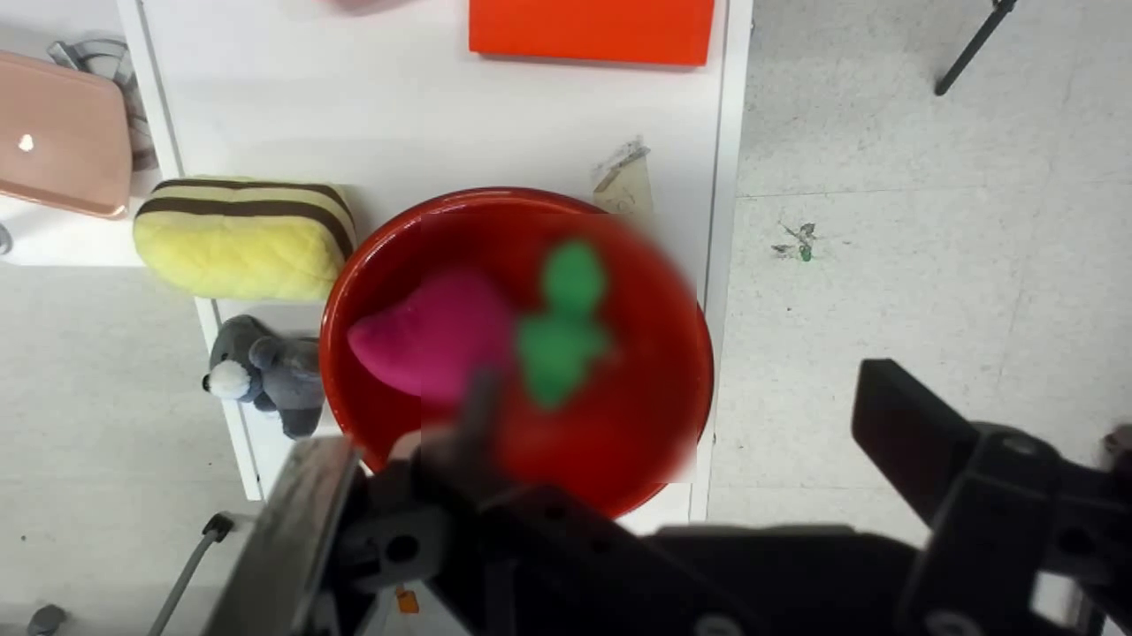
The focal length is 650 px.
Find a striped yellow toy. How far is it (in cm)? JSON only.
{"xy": [245, 239], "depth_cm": 25.0}
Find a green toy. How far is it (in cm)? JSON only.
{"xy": [563, 338], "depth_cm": 28.9}
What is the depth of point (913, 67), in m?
0.975
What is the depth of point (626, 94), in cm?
25.9
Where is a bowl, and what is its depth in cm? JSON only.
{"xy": [607, 447], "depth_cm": 29.4}
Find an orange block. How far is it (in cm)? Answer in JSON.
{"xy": [654, 32], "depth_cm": 24.1}
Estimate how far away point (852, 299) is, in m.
1.136
